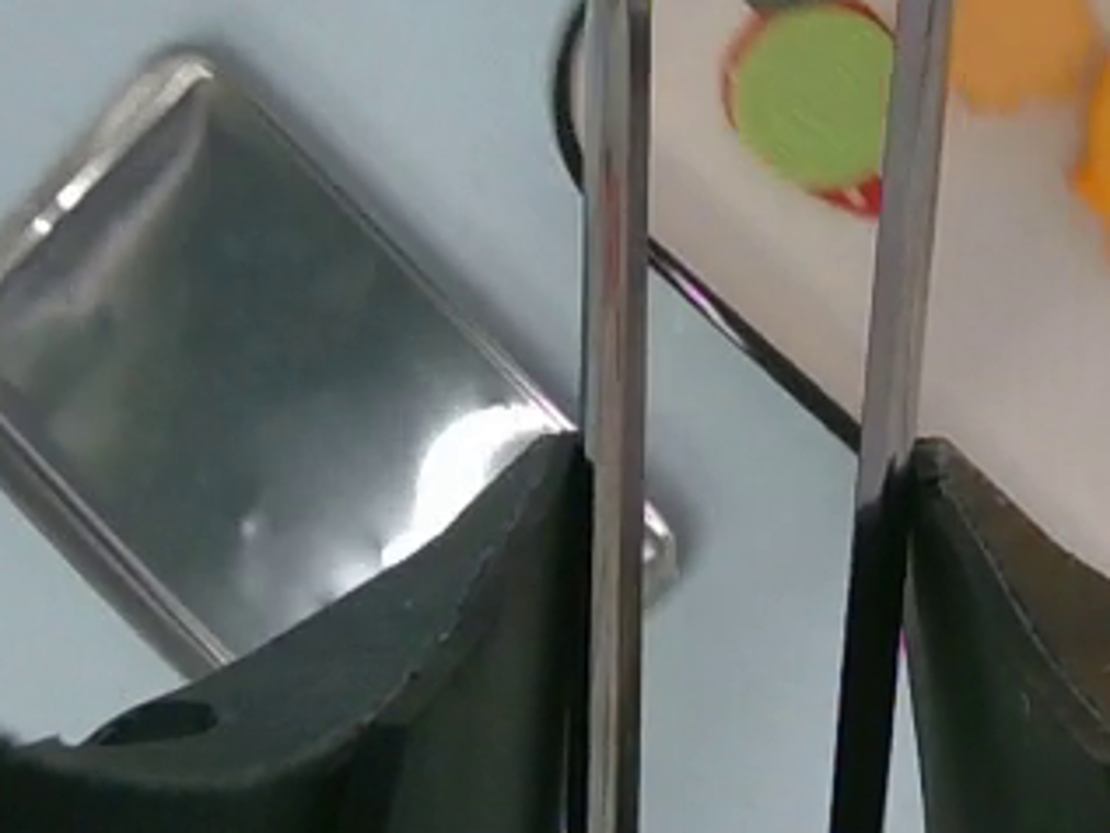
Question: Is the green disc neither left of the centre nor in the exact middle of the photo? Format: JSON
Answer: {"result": "yes"}

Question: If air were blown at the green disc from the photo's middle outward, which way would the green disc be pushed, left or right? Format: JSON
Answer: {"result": "right"}

